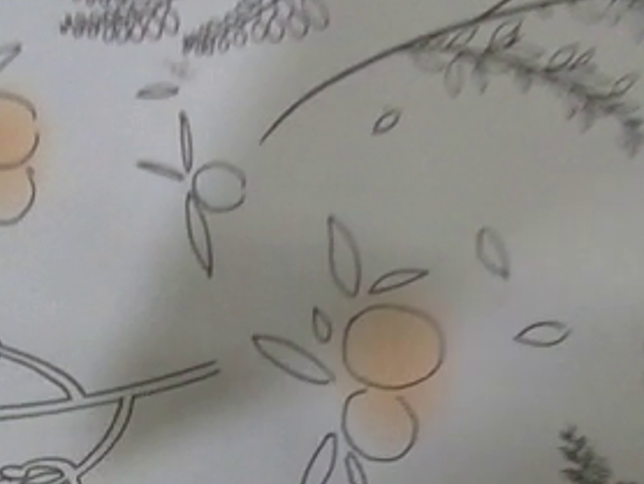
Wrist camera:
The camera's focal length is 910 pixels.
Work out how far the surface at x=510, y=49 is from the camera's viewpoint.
About 12.5 cm.
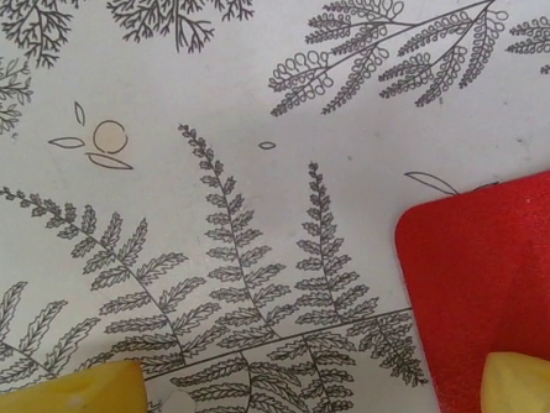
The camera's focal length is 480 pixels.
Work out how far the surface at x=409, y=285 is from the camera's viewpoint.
About 9.5 cm.
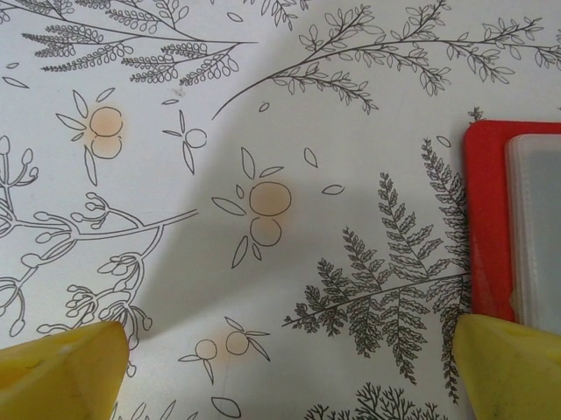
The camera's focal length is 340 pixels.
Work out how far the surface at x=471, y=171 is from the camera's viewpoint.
About 10.3 cm.
